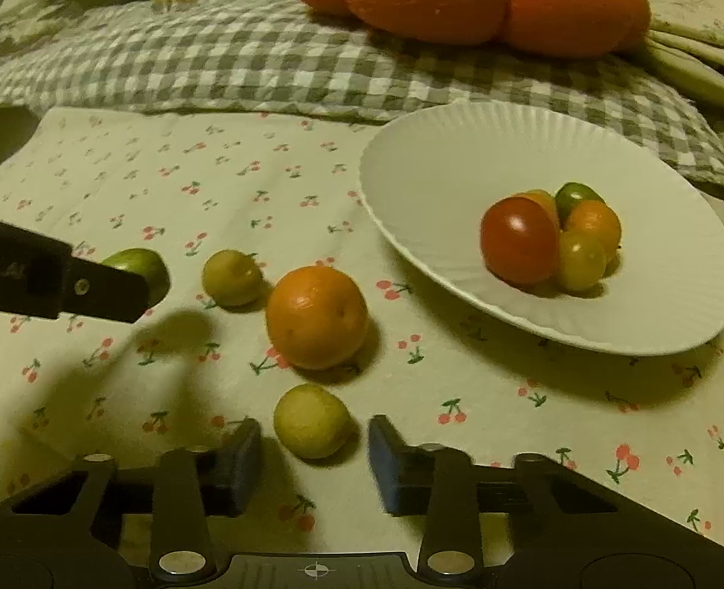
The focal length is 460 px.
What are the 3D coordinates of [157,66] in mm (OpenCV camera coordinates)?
(-189, -222, 370)

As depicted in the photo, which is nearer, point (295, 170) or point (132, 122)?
point (295, 170)

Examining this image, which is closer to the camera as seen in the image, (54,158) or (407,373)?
(407,373)

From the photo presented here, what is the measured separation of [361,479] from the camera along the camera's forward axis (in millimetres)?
152

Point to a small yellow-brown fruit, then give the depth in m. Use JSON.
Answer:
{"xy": [232, 278], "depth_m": 0.198}

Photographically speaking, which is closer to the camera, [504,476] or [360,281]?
[504,476]

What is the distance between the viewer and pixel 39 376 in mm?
179

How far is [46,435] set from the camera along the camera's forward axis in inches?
6.19

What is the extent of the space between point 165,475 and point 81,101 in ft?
1.568

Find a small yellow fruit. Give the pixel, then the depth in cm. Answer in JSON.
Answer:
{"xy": [311, 421], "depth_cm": 13.8}

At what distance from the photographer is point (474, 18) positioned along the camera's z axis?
0.939 feet

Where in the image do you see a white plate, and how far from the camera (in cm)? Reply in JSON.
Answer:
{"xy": [440, 164], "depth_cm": 25.8}

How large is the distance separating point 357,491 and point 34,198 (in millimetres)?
334

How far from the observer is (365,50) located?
0.339 meters

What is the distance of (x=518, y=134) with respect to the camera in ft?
0.920

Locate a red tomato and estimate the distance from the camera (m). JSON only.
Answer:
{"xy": [520, 241], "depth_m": 0.179}

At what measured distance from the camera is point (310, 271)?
17.9 centimetres

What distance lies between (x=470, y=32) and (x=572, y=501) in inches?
12.83

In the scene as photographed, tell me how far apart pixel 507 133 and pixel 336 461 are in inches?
9.14

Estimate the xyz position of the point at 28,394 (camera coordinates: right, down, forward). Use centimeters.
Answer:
(-15.7, 4.6, 17.1)

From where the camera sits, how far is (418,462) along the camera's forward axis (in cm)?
9.8

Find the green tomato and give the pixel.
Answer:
(137, 266)
